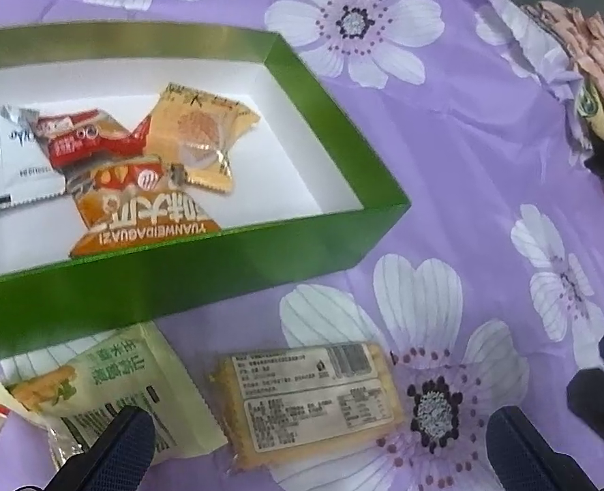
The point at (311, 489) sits 18.6 centimetres from the camera.
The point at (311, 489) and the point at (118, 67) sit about 30.8 centimetres from each other.
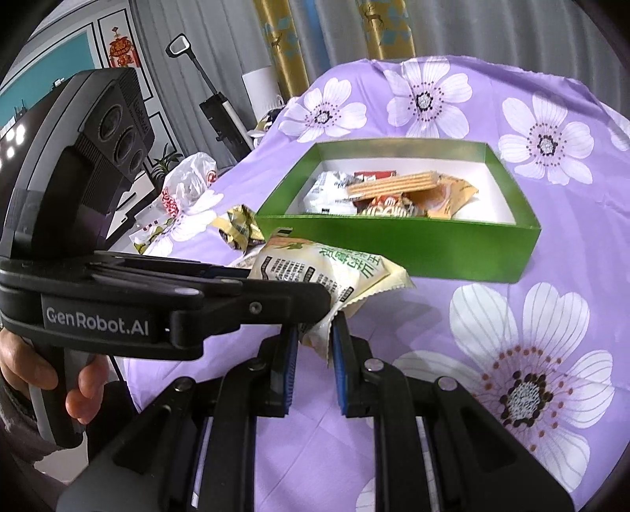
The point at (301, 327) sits 10.9 centimetres from the camera.
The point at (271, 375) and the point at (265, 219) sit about 17.3 centimetres from each other.
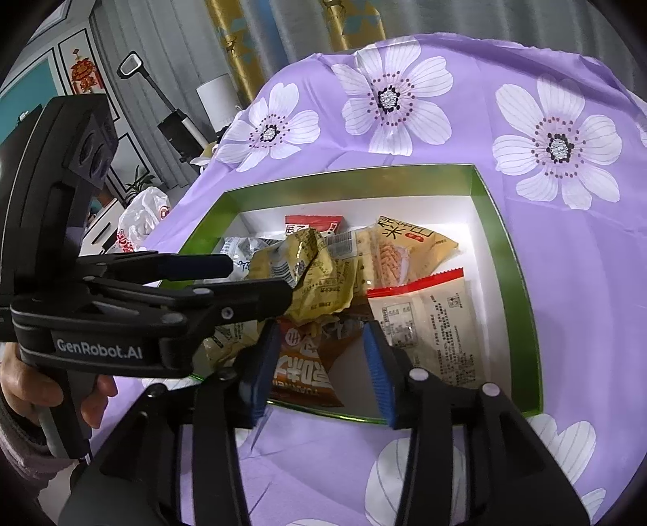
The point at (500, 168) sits 28.0 centimetres from the camera.
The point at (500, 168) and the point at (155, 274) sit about 42.5 centimetres from each other.
